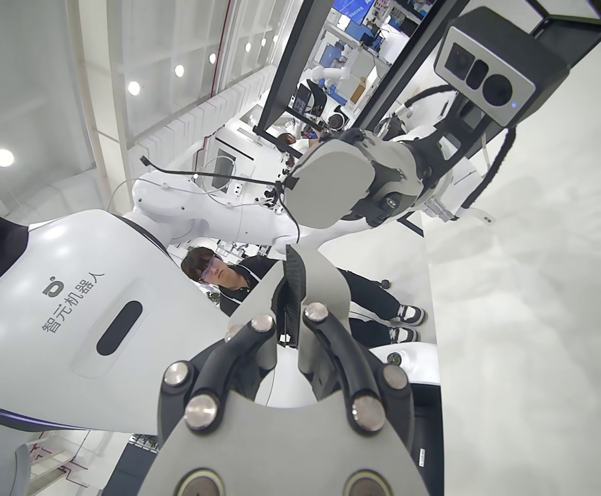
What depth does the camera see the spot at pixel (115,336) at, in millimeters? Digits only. 265
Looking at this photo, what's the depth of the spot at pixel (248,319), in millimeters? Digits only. 89
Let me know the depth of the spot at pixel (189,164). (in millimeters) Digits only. 4384
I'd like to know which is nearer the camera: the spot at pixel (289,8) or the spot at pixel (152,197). spot at pixel (152,197)
